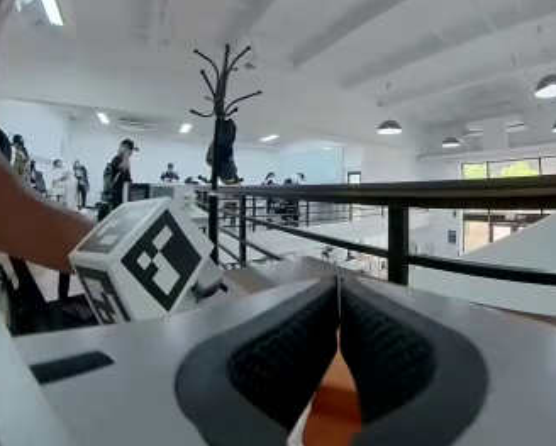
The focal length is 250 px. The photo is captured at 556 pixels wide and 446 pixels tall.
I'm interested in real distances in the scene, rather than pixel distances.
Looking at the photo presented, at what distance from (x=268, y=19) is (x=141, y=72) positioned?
2.93 meters

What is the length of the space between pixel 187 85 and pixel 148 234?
585.4 cm

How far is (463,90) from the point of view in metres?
4.55

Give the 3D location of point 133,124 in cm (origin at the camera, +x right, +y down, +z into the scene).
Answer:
(-354.7, -211.0, 564.2)

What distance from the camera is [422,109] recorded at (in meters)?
5.56

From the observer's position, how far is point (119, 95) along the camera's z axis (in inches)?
185.36

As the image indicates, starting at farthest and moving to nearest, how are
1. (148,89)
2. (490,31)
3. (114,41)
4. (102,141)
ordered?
1. (102,141)
2. (148,89)
3. (114,41)
4. (490,31)

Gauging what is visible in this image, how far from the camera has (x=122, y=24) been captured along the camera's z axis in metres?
3.47

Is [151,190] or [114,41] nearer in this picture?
[151,190]

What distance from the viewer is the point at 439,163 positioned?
19.146ft

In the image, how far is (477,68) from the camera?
377.2 cm

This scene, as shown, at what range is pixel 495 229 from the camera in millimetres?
4603

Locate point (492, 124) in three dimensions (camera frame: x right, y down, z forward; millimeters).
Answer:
(5564, -2277, 4873)

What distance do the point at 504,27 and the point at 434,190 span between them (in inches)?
191.29

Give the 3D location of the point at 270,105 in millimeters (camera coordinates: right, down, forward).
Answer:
(-247, -2580, 5400)

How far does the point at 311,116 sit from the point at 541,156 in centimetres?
618.2

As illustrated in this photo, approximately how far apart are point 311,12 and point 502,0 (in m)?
3.32

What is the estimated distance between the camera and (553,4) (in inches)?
60.86

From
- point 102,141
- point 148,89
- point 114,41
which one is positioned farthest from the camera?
point 102,141

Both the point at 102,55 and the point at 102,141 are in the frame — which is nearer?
the point at 102,55

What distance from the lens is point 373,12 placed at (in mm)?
2998

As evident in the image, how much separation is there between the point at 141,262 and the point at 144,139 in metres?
6.73
